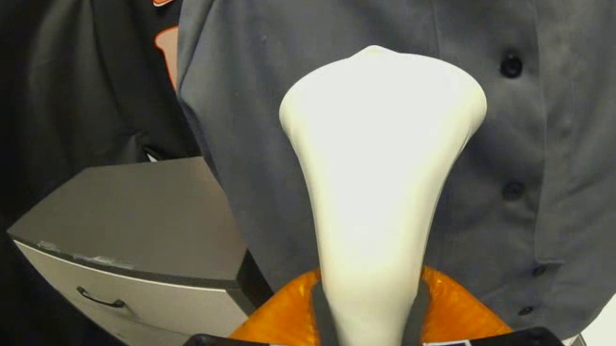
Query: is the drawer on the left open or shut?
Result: the drawer looks shut.
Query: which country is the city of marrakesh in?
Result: marrakesh is in morocco.
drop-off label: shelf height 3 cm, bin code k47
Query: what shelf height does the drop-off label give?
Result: 3 cm
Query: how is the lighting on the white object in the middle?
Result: it's so bright that the white surface looks washed out with little detail.
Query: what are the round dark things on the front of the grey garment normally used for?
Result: they're buttons, which are used to fasten a garment closed.
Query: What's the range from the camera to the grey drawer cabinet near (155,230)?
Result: 13.7 inches.
